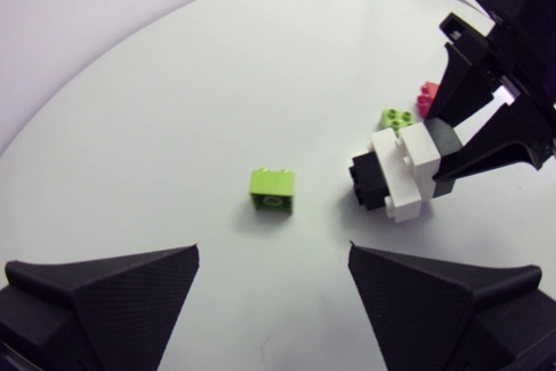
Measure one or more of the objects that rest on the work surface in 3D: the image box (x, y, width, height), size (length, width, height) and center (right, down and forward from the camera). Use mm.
- green toy brick: [250, 168, 44, 45]; [31, 20, 32]; [-4, 5, 196] mm

